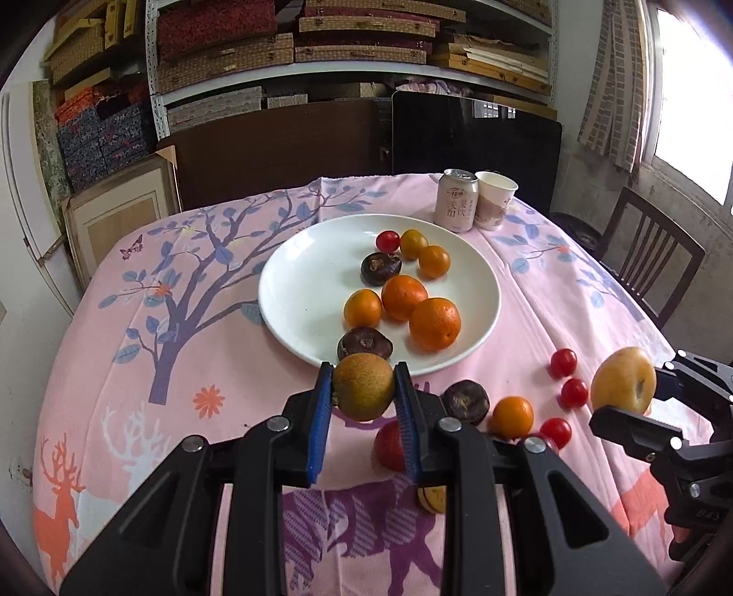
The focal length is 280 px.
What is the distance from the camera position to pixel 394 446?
0.540 feet

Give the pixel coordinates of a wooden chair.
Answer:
(651, 256)

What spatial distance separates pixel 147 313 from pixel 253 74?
0.964m

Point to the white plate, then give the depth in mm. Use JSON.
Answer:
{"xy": [298, 279], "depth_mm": 317}

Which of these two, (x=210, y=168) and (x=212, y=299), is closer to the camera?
(x=212, y=299)

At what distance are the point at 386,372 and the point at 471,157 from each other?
1.221 m

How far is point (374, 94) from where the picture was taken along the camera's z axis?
0.958 metres

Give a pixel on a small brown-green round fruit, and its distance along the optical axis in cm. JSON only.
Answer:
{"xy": [362, 388], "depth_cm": 10.5}

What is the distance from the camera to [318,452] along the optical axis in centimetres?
7.6

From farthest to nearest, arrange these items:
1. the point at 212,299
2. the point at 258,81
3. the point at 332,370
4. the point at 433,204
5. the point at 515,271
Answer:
the point at 258,81, the point at 433,204, the point at 515,271, the point at 212,299, the point at 332,370

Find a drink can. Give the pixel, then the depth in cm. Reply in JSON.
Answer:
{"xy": [456, 201], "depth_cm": 38.3}

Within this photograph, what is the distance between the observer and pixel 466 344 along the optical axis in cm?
24.0

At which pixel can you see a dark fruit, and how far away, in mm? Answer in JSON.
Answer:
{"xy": [466, 401], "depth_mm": 201}

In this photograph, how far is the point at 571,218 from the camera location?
1.157 meters

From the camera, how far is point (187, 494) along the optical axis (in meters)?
0.045

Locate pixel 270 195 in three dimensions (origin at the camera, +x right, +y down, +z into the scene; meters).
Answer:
(-0.184, -0.213, 0.514)

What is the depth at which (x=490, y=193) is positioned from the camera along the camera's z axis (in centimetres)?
38.0

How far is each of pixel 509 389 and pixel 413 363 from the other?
96mm

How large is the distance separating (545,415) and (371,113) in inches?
44.20

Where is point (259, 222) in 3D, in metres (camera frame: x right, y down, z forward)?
(-0.173, -0.134, 0.437)

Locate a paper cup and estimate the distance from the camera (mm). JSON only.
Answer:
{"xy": [495, 199], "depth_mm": 384}

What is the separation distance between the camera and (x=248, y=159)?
0.922m

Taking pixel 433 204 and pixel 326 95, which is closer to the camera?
pixel 433 204
